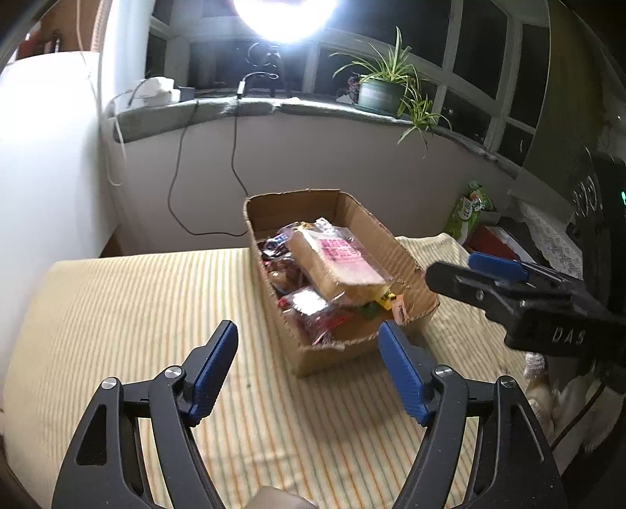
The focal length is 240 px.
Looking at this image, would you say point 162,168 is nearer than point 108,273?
No

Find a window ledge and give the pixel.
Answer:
(219, 109)

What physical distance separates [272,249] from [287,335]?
0.481 ft

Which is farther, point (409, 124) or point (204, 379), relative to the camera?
point (409, 124)

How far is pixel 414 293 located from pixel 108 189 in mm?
745

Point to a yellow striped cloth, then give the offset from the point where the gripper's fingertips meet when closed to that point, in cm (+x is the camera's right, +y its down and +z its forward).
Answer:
[129, 309], offset (-22.0, 2.6, 10.3)

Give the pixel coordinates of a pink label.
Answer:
[336, 262]

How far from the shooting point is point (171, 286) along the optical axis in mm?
273

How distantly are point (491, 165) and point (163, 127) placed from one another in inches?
44.06

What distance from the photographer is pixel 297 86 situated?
1.062 meters

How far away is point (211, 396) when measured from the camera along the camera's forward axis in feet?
0.241

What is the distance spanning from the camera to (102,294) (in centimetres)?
23.6

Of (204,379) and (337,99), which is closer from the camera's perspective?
(204,379)

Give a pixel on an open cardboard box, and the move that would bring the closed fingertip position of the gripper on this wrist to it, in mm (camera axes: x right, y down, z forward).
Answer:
[332,354], offset (20, 44, 59)

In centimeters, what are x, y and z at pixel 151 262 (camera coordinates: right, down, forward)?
(-22.8, 0.4, 29.6)

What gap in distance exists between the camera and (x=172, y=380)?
6.7 cm

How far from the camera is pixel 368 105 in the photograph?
0.582 metres

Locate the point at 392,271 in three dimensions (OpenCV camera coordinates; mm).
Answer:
(112, 15, 306)

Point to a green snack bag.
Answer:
(469, 211)

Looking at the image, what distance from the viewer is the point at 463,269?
9.9 cm

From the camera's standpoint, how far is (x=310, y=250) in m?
0.259

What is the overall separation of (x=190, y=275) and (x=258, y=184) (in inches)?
14.85

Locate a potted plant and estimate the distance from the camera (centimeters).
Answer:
[382,92], 53.4 centimeters
